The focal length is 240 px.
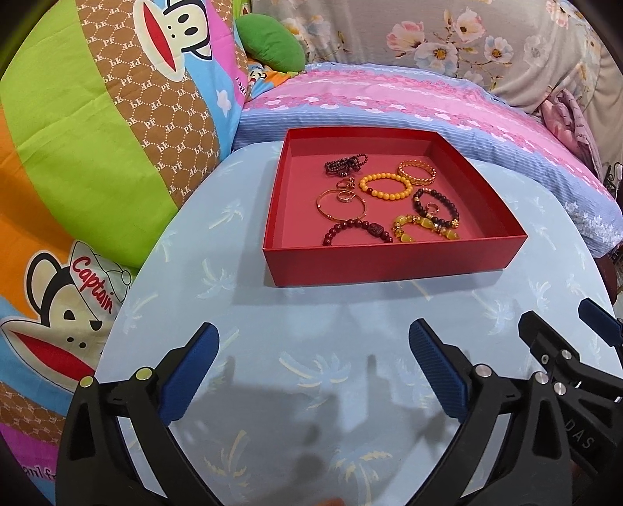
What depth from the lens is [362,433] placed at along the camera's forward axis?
0.408 feet

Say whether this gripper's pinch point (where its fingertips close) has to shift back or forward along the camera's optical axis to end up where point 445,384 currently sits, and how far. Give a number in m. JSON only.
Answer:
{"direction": "back", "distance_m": 0.066}

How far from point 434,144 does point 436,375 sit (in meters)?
0.36

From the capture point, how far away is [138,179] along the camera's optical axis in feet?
0.74

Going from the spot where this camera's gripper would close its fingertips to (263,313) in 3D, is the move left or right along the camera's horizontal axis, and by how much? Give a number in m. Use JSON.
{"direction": "left", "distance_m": 0.039}

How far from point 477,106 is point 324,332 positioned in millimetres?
868

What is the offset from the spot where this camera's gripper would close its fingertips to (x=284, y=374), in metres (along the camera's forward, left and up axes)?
(0.025, 0.019, -0.053)

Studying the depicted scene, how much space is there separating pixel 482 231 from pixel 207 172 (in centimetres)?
40.2

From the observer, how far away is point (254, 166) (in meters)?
0.35

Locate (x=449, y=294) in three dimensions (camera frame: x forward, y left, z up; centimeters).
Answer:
(18.6, -12.2, -3.6)

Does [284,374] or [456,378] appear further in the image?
[284,374]

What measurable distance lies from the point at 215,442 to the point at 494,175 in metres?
0.51

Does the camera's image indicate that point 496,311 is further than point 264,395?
Yes

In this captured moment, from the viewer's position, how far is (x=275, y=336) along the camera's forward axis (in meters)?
0.18

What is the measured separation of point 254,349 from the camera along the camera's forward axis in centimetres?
16.9

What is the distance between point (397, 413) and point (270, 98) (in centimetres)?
63.2

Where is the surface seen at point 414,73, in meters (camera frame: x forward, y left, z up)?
(0.782, -0.466, 0.812)

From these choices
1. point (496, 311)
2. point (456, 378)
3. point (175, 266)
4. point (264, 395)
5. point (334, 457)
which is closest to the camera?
point (456, 378)

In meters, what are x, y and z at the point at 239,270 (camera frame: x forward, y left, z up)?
(0.218, 0.068, -0.016)

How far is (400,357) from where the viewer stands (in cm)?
15.7

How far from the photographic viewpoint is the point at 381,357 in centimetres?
15.9

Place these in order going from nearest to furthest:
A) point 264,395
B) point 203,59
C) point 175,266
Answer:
point 264,395, point 175,266, point 203,59

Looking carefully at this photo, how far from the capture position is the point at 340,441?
12.2 cm

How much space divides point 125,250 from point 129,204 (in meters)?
0.06

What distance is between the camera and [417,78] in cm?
73.8

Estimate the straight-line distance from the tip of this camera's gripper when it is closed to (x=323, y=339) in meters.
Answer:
0.05
